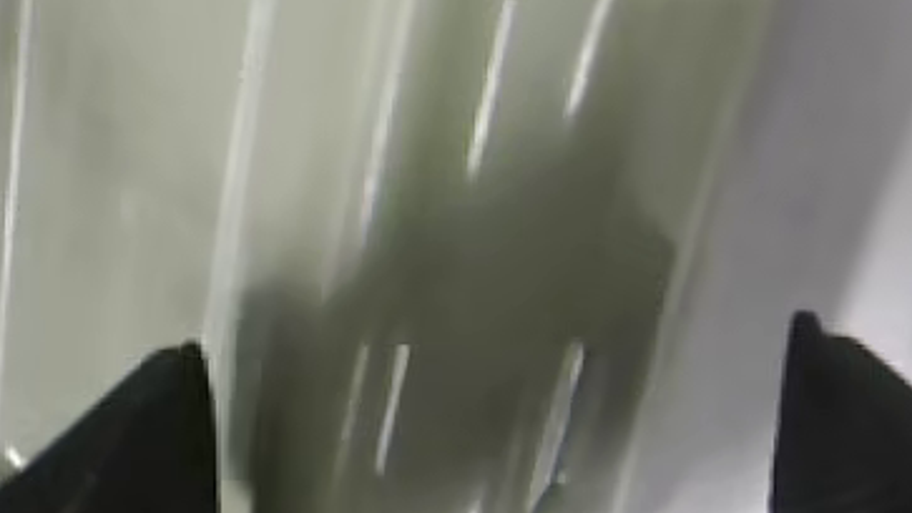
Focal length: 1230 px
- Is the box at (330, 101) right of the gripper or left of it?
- Left
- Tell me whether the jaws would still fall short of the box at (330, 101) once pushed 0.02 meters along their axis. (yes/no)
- No
